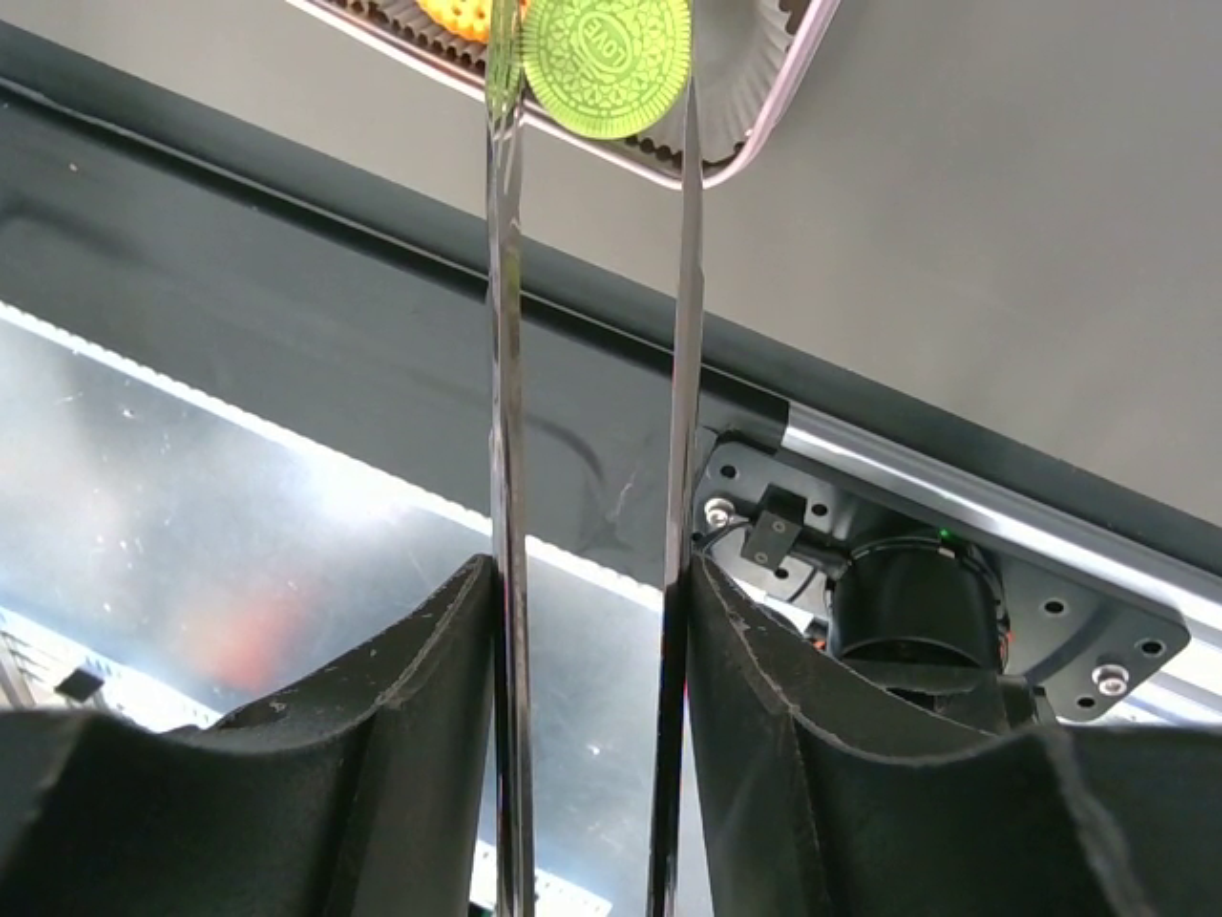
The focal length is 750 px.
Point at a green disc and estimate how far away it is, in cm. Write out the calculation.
Position in the image: (604, 62)
Opposite edges: (526, 69), (688, 69)
Size in the image = 688 − 526 = 162 px
Actual size ≈ 3.2 cm
Distance from the camera = focal length × actual size ÷ size in the image = 750 × 3.2 ÷ 162 = 14.8 cm
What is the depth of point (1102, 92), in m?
0.208
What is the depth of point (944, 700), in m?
0.207
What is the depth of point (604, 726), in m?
0.453
